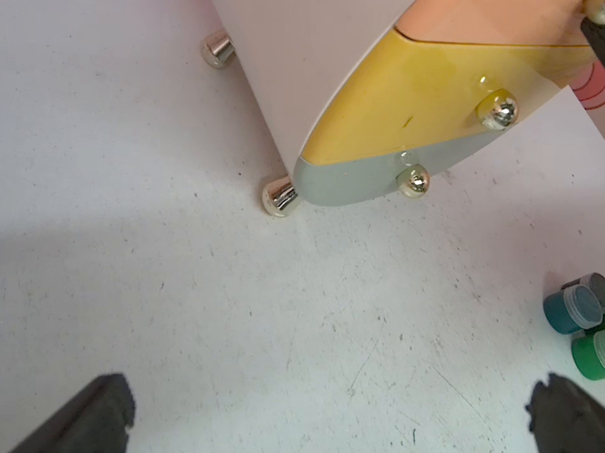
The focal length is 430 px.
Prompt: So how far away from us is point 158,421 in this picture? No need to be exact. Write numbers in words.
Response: twenty-three centimetres

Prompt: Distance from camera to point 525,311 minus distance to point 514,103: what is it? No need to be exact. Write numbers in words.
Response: fifteen centimetres

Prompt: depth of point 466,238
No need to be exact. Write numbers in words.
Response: thirty-nine centimetres

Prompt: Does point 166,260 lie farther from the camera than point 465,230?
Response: nope

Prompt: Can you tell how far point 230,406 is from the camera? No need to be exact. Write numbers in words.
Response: twenty-five centimetres

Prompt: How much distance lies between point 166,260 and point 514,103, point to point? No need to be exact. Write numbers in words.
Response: twenty-two centimetres

